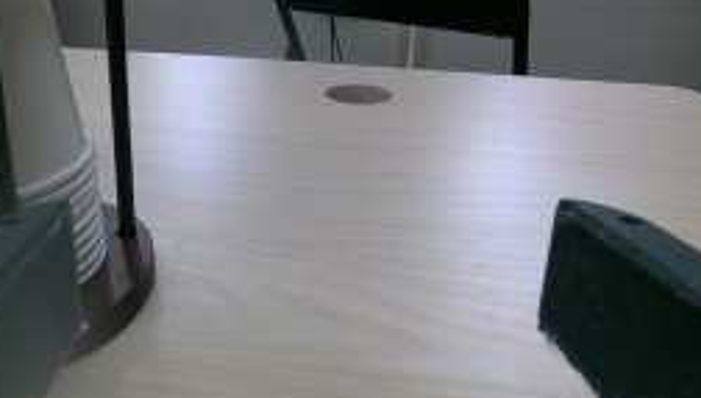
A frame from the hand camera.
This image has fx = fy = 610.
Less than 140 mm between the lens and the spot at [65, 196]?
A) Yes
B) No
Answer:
B) No
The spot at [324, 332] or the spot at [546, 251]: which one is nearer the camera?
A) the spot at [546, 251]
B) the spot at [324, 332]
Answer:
B) the spot at [324, 332]
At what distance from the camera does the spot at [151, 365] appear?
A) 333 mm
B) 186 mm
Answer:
B) 186 mm
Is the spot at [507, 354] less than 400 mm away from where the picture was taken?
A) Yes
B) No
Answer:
A) Yes
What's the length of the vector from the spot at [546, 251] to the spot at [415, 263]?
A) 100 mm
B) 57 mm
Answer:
B) 57 mm
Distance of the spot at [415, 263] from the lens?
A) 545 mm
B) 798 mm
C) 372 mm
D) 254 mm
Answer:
D) 254 mm
